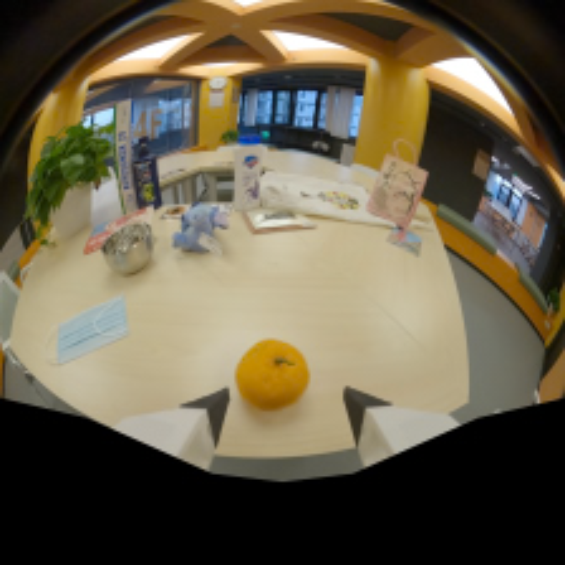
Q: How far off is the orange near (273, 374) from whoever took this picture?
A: 7.3 in
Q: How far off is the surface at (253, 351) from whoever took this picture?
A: 8.2 in
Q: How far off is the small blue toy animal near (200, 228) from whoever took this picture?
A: 14.7 in
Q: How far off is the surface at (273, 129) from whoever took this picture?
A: 180.1 in
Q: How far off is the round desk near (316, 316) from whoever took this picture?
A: 12.7 in
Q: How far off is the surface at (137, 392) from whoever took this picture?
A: 7.9 in
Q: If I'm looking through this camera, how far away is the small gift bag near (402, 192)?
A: 22.0 in
